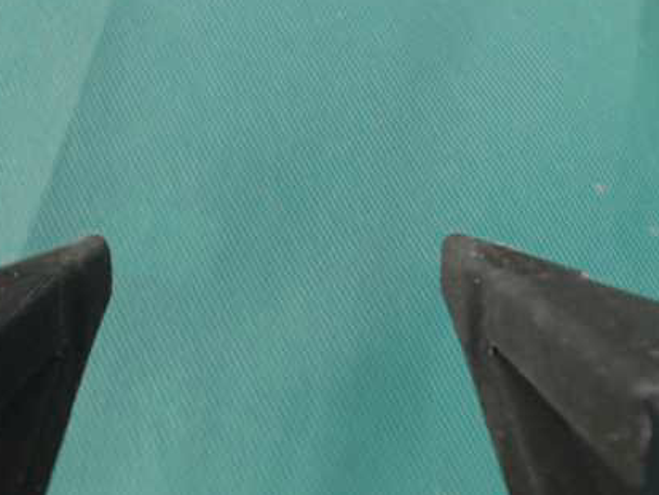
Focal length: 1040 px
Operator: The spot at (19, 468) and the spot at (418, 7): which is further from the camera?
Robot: the spot at (418, 7)
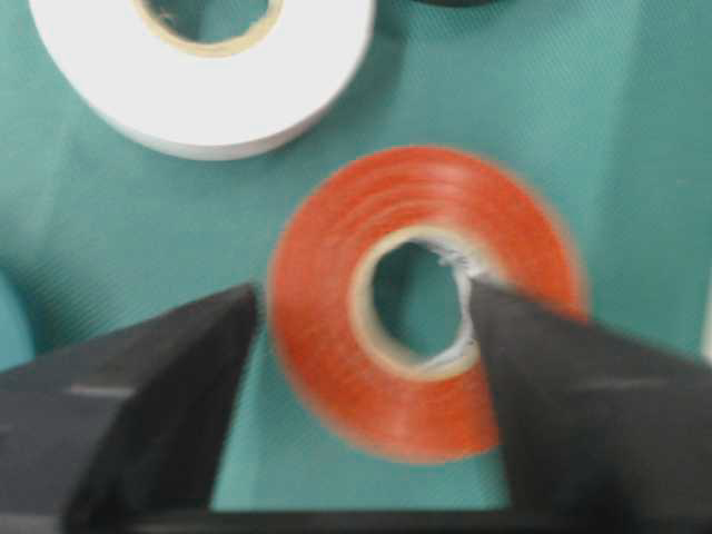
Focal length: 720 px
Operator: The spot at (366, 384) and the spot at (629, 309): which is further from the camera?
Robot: the spot at (629, 309)
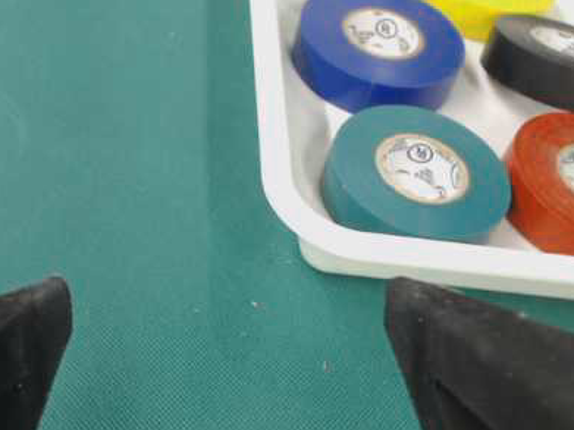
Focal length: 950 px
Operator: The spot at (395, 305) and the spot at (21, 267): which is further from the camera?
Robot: the spot at (21, 267)
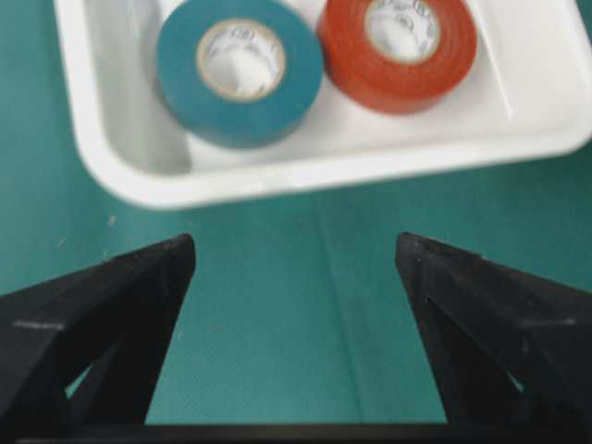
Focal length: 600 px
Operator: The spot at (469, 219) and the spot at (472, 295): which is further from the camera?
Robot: the spot at (469, 219)
